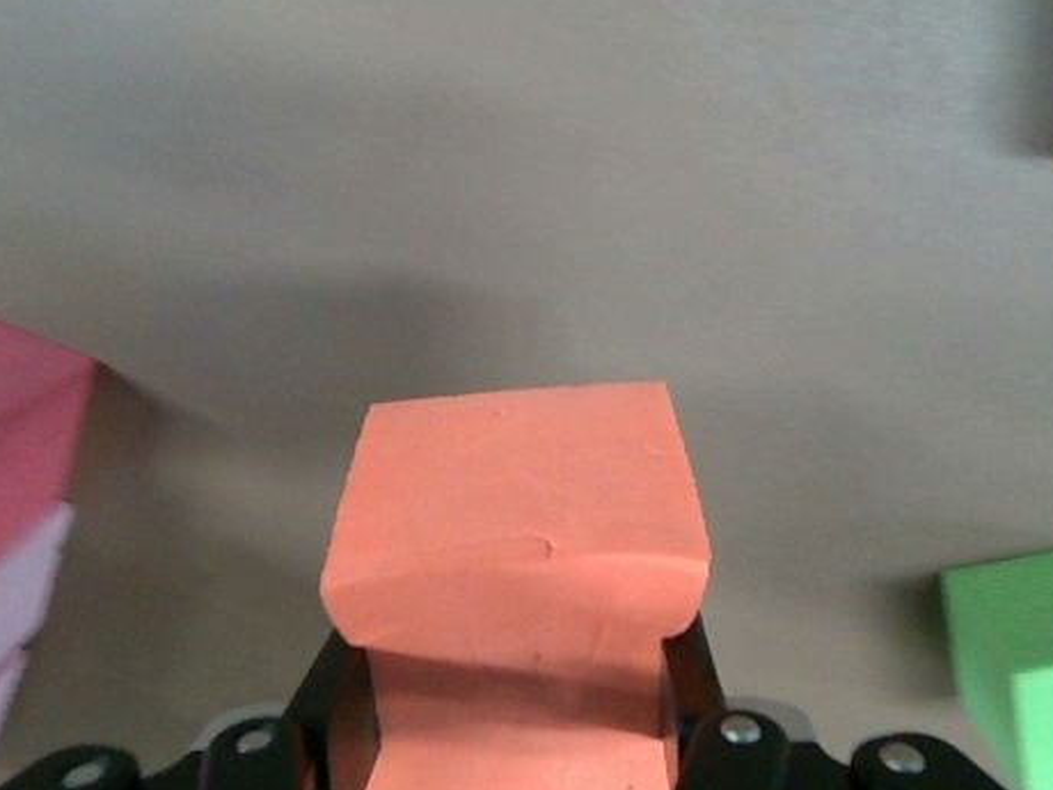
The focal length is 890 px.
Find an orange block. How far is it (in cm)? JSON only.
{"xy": [516, 559], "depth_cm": 13.6}
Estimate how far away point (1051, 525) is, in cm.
32.1
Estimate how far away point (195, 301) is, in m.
0.304
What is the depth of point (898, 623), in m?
0.334
